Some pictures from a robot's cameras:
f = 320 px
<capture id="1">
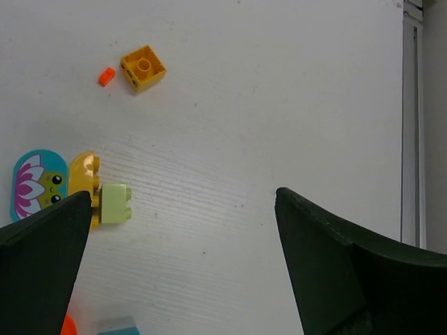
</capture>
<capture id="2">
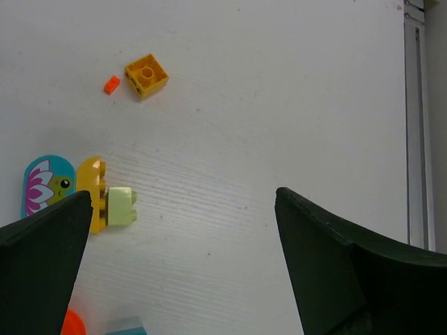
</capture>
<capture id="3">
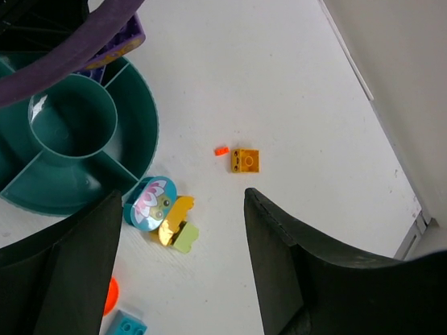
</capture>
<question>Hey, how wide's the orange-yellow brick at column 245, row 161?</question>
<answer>Best guess: 4.0 centimetres.</answer>
